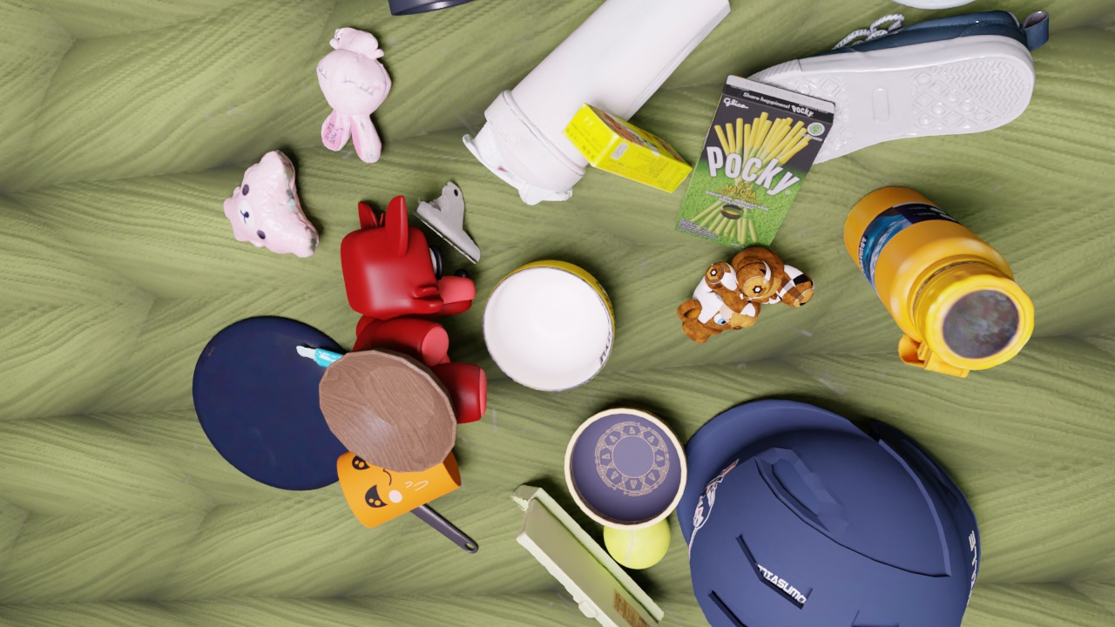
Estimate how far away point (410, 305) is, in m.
0.64
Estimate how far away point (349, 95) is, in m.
0.67
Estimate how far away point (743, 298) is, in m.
0.65
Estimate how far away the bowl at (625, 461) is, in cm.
75.6
